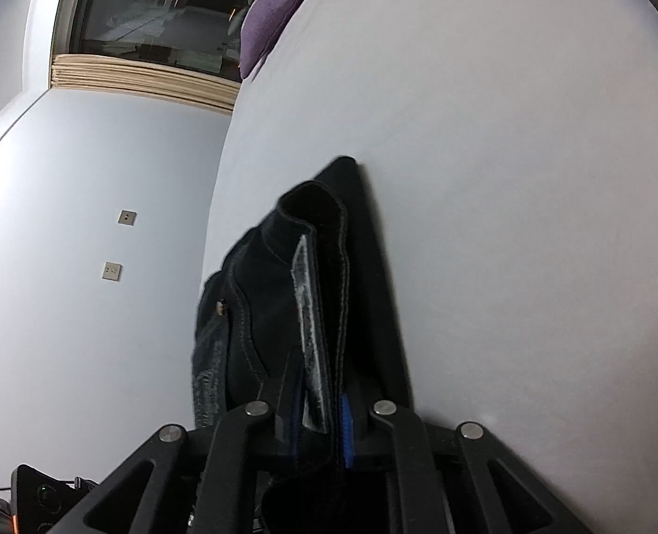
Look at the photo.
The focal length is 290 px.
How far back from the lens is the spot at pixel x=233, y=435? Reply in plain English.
Looks like 6.3cm.
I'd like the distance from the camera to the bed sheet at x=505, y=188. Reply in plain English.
It's about 10.2cm away.
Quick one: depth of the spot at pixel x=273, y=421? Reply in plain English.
Maybe 7.5cm.
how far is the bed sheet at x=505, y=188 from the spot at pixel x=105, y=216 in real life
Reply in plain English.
Close to 184.0cm.
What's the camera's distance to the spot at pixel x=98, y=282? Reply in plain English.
Looks like 116.0cm.
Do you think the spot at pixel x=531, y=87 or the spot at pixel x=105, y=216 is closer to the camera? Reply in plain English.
The spot at pixel x=531, y=87 is closer.
